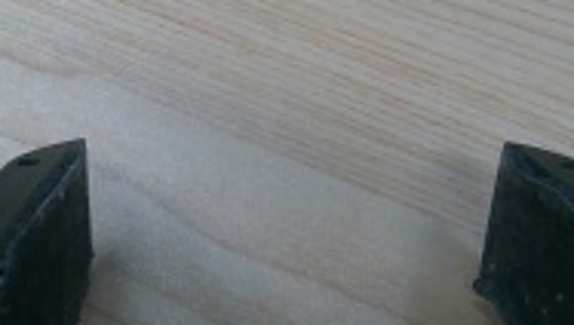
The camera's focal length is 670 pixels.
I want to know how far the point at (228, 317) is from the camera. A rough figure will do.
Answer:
Roughly 0.10 metres.
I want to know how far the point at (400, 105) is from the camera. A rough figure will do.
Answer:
Roughly 0.12 metres.
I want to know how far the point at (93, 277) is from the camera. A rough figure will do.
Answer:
Roughly 0.10 metres.
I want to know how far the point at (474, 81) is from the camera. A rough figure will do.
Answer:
Roughly 0.13 metres.
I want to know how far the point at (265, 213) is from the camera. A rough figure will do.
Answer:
Roughly 0.11 metres.
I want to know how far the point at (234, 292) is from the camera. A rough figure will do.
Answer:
Roughly 0.10 metres.
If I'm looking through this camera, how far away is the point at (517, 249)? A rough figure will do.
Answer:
Roughly 0.09 metres.
